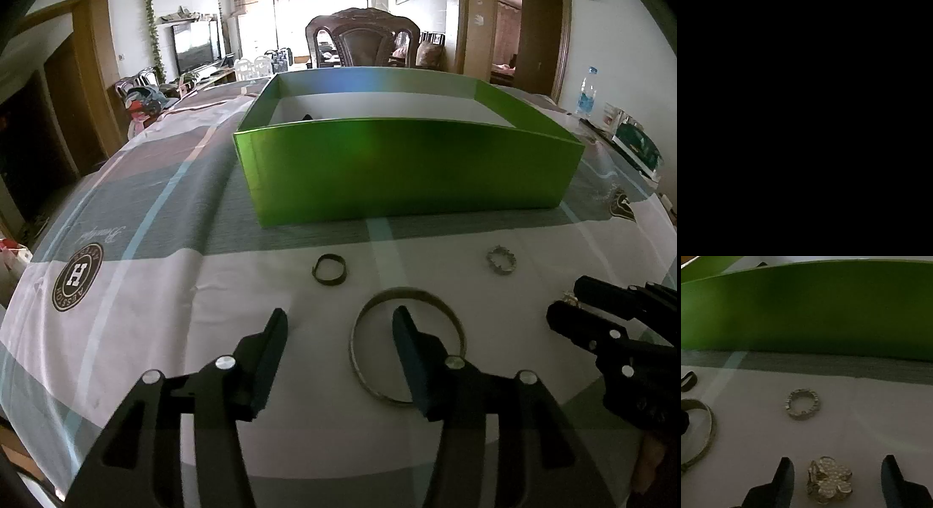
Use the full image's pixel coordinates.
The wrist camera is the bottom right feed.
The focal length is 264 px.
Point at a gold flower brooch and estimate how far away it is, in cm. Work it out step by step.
Position in the image: (829, 481)
Endpoints: (807, 480), (851, 480)
Apparent span = 851 − 807 = 44 px
Physical span ≈ 2.2 cm
Distance = focal length × physical span ÷ apparent span = 264 × 2.2 ÷ 44 = 13.2 cm
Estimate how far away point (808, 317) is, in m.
0.18
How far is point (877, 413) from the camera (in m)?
0.16
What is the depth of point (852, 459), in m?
0.14
